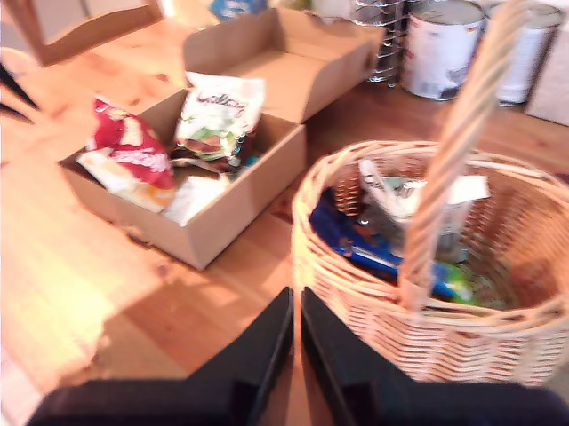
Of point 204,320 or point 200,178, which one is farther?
point 200,178

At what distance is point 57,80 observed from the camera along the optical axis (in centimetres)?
75.3

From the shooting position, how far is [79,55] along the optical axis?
838mm

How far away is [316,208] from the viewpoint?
307 millimetres

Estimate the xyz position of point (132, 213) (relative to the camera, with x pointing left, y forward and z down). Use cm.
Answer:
(16.1, 41.2, -0.2)

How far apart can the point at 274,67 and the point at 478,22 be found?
11.61 inches

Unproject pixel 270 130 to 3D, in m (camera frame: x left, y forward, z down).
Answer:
(0.025, 0.515, -0.109)

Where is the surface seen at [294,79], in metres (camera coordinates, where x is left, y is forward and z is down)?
(-0.006, 0.585, -0.198)

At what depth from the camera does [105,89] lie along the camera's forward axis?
2.351 ft

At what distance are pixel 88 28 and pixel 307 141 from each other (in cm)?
62.0

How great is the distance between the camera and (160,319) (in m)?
0.377

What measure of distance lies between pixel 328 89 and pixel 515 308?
0.314 metres

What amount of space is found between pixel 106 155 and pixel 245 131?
0.544ft

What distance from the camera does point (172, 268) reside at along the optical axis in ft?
1.376

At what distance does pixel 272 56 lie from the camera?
25.93 inches

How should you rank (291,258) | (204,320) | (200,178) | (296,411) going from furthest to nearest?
1. (200,178)
2. (291,258)
3. (204,320)
4. (296,411)

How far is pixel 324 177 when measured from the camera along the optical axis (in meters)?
0.335

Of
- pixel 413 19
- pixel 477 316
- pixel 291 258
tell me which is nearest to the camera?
pixel 477 316

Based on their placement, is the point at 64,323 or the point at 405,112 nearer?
the point at 64,323

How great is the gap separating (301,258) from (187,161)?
279 millimetres

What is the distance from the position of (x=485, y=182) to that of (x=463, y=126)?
186 millimetres

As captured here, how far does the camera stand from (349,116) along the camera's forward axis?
61.5cm

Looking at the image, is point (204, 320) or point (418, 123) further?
point (418, 123)
